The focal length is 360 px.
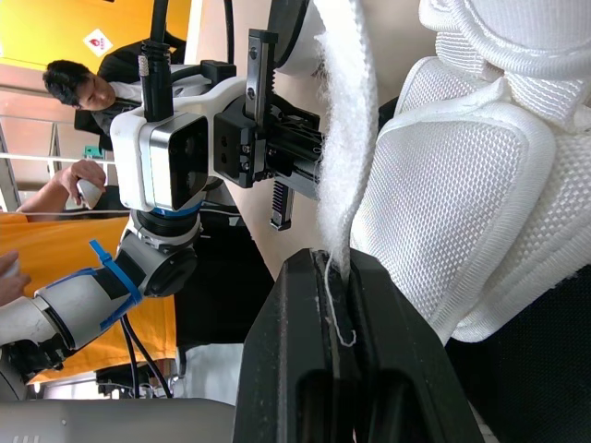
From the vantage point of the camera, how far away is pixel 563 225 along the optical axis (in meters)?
0.10

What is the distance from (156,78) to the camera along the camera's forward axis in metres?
0.17

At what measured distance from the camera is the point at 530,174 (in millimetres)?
99

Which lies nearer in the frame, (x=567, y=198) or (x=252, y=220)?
(x=567, y=198)

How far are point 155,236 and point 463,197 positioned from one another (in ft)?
0.90

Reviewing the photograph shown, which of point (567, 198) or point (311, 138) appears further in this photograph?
point (311, 138)

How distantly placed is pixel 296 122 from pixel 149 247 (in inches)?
7.96

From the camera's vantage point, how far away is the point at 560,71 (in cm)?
9.4

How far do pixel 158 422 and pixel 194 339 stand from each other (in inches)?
20.84

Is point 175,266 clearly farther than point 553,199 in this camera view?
Yes

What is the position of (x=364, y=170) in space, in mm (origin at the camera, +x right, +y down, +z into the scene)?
(13, -11, 69)

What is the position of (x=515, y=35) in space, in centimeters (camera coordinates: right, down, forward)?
(5.8, -5.0, 9.5)

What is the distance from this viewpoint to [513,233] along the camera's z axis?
0.10m

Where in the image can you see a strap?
[343,139]

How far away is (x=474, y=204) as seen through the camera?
108 millimetres

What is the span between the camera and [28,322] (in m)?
0.30

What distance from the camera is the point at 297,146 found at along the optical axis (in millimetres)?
193

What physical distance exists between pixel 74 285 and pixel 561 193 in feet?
1.18
